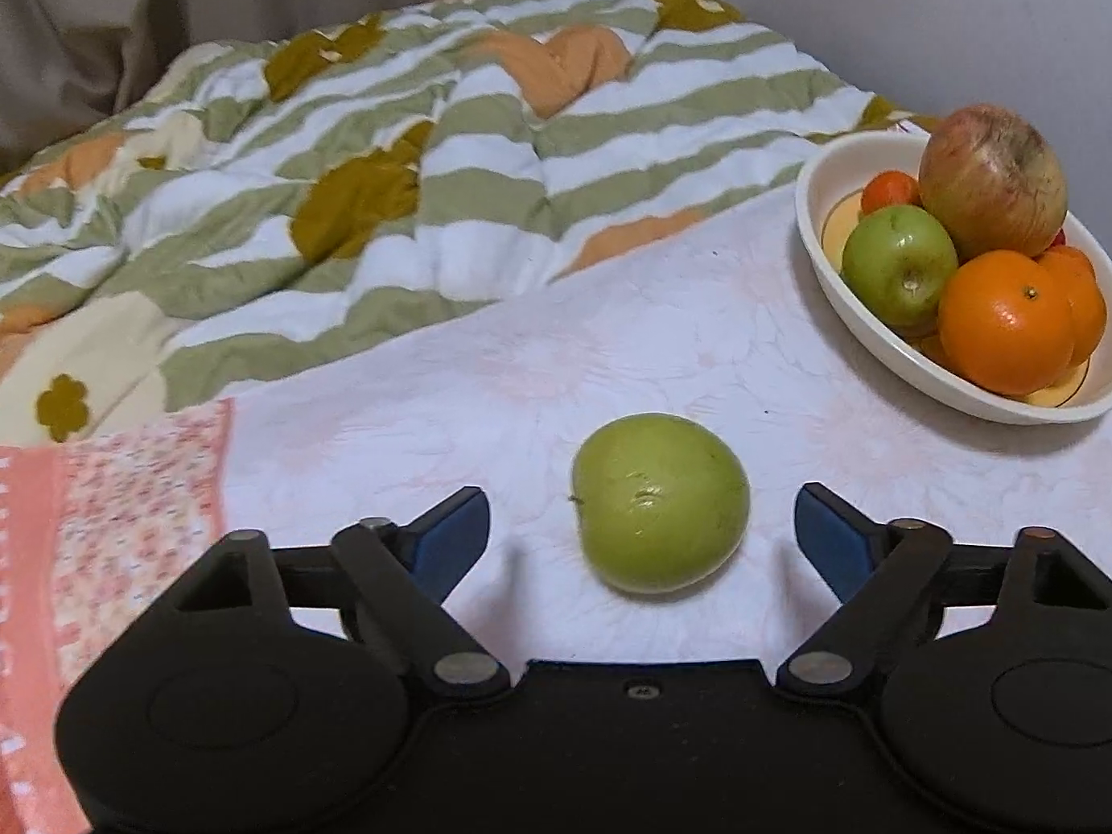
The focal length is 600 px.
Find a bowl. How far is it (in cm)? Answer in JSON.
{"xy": [851, 159], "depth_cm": 30.2}
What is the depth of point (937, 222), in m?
0.231
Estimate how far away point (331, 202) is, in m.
0.540
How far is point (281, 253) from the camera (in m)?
0.505
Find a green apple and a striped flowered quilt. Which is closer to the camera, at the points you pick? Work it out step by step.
Green apple: at (659, 489), depth ≈ 16.1 cm
Striped flowered quilt: at (310, 199), depth ≈ 54.7 cm
Comparison: 16.1 < 54.7
Closer: green apple
